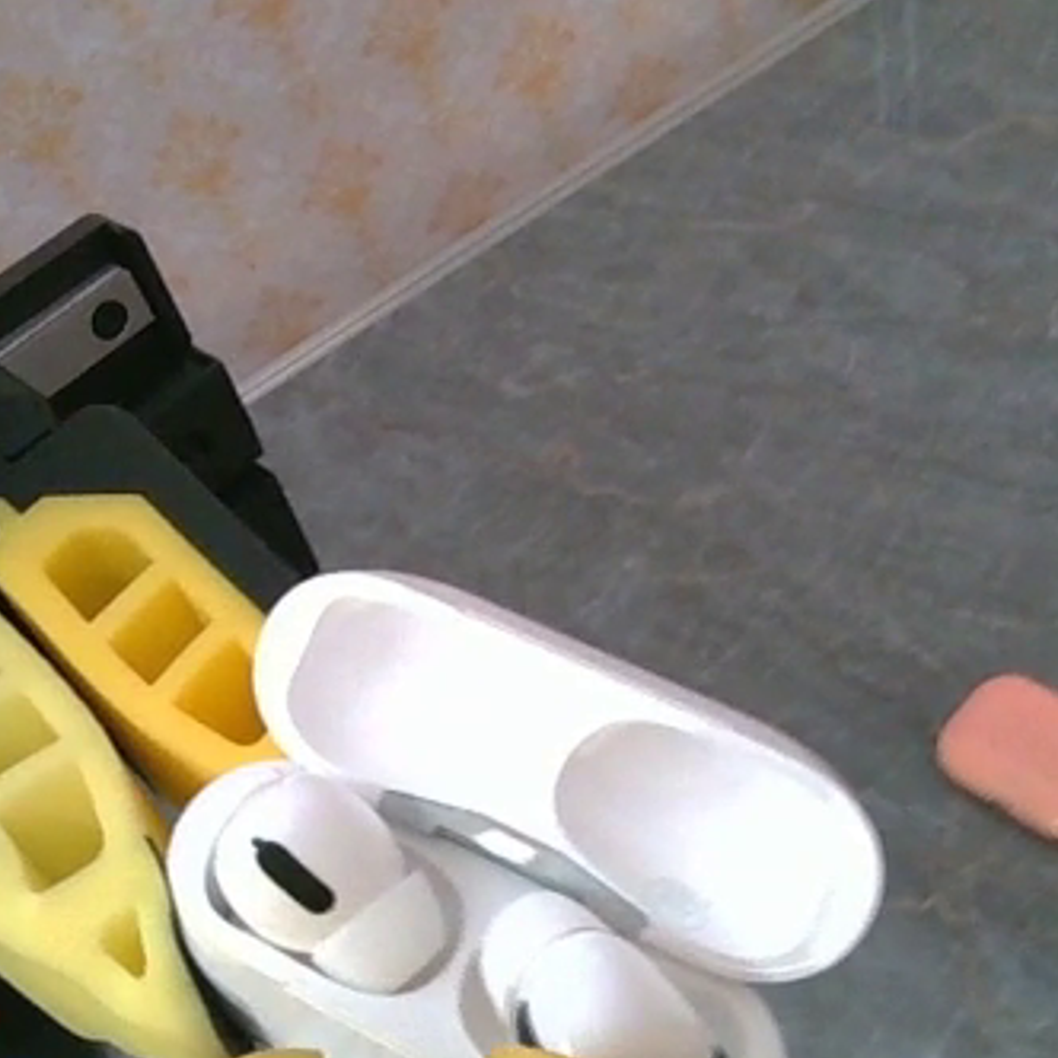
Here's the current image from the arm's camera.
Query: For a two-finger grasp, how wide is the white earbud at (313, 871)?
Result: 1.5 centimetres
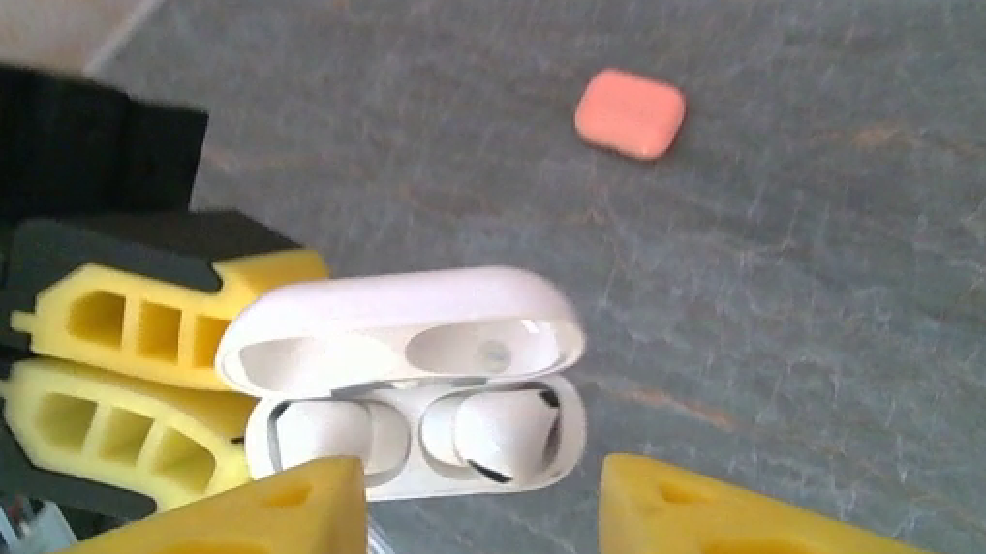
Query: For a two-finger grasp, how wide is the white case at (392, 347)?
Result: 5.2 centimetres
